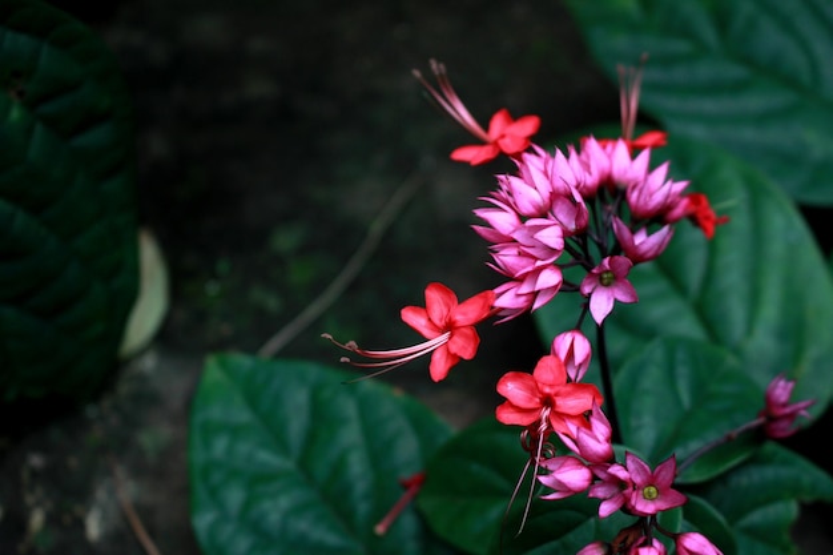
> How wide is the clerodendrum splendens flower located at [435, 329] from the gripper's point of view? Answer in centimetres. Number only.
2.9
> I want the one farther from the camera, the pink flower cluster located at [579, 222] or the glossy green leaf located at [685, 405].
glossy green leaf
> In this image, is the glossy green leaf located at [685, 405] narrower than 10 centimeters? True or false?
True.
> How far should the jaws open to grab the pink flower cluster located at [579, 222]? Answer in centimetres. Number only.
7.2
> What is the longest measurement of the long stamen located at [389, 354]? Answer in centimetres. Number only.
3.8
